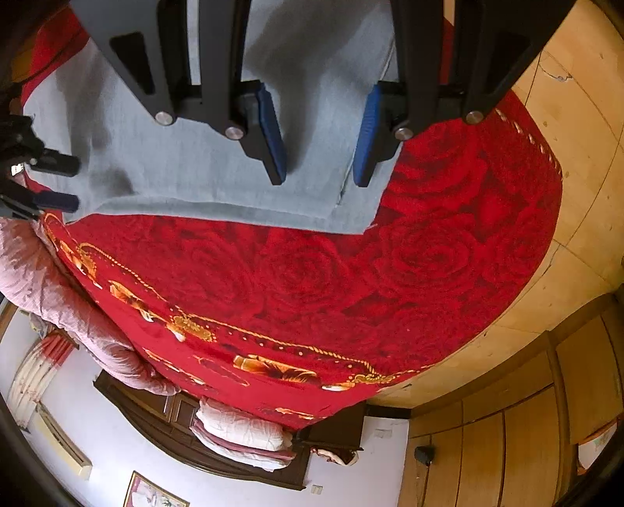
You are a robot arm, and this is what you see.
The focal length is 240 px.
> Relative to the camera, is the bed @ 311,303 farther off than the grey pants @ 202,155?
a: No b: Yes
b
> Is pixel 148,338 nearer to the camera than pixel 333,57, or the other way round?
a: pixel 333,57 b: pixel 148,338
a
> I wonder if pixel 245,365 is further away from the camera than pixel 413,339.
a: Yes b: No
a
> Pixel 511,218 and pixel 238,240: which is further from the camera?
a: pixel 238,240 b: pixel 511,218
a
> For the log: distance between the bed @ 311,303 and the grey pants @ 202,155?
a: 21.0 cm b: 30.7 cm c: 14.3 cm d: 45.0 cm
c
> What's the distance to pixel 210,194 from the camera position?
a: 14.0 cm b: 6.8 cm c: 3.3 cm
a
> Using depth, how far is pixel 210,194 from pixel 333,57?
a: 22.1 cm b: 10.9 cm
b
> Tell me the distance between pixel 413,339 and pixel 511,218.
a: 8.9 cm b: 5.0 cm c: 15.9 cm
c
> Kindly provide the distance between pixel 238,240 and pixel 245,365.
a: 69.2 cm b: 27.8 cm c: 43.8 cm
b
